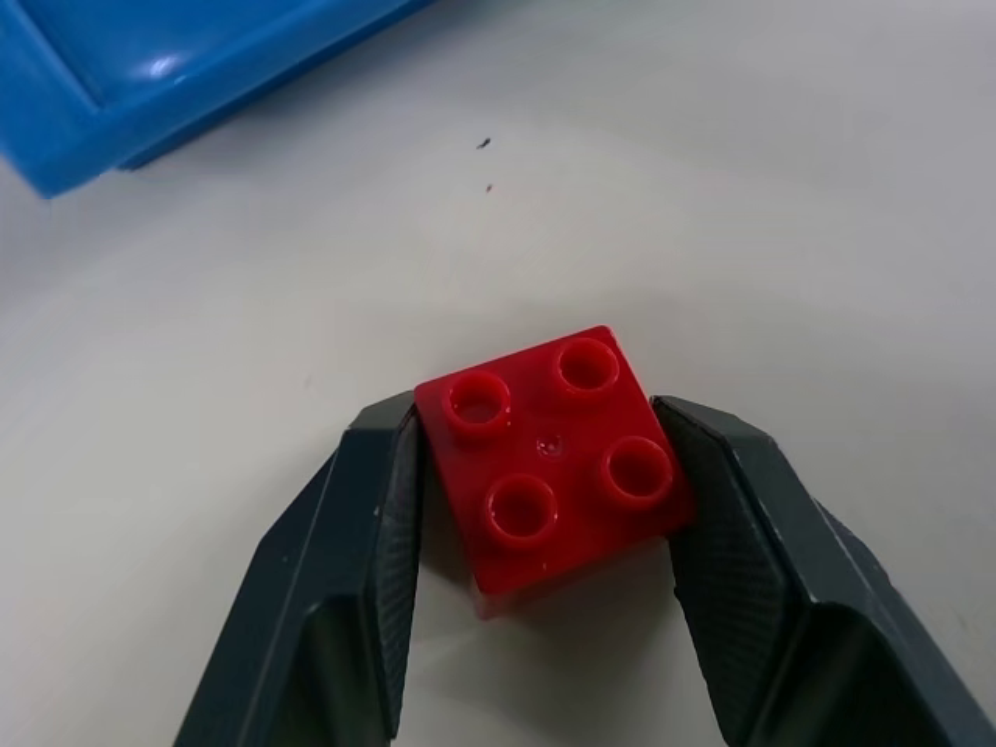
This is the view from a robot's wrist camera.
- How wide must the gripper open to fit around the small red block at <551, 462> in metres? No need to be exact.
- 0.03m.
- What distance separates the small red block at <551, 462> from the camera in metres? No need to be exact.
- 0.09m.
